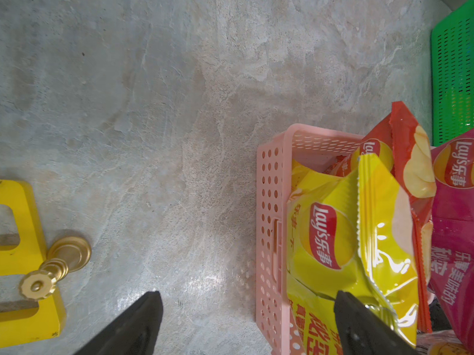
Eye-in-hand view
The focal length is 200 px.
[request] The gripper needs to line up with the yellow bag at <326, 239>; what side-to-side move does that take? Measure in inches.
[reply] 1.8 in to the right.
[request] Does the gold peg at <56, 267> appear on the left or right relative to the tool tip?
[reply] Left.
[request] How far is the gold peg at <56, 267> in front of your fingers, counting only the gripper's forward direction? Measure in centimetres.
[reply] Approx. 4.3 cm.
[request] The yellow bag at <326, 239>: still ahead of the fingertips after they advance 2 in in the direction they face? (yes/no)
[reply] No.
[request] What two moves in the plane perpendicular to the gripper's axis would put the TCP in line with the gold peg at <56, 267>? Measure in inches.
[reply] 5.6 in to the left, then 1.1 in down.
